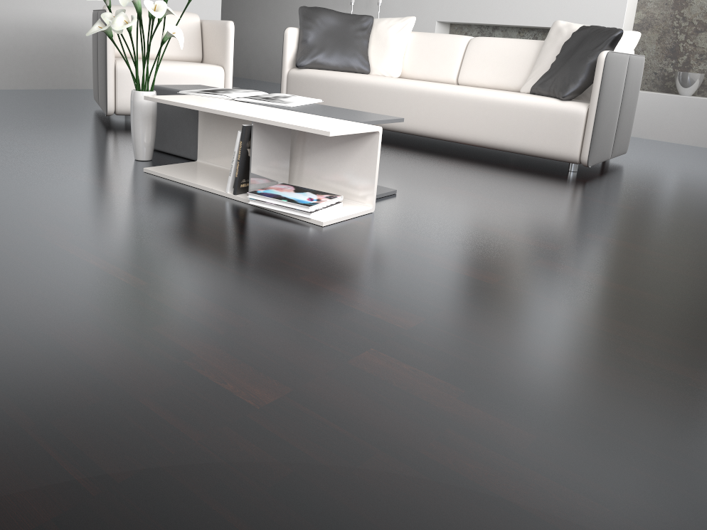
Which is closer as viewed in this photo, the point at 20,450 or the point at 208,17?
the point at 20,450

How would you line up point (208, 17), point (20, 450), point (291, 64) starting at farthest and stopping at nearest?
point (208, 17)
point (291, 64)
point (20, 450)

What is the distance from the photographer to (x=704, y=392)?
1245mm

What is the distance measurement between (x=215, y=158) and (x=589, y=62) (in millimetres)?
2030

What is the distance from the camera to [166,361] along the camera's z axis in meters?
1.18

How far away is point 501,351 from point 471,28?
18.6 feet

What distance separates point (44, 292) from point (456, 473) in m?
0.98

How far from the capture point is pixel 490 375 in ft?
4.05

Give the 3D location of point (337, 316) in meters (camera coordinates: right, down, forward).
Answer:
(-0.04, 0.11, 1.42)

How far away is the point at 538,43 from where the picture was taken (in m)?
3.92

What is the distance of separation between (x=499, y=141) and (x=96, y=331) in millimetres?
2768

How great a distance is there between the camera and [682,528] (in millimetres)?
891

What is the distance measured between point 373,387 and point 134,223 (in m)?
1.09

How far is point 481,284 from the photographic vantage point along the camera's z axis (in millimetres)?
1685

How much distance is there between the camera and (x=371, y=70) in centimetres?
442

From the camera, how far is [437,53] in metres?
4.27

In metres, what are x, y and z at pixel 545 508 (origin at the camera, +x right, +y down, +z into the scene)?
(0.26, 0.33, 0.90)

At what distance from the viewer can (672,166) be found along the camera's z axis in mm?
3925

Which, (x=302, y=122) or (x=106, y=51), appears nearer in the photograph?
(x=302, y=122)

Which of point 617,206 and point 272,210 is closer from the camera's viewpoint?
point 272,210

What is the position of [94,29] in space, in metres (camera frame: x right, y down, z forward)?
(-1.03, -0.93, 2.40)

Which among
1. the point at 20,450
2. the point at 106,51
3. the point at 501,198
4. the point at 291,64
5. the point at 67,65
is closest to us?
the point at 20,450

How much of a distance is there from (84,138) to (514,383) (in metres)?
2.72
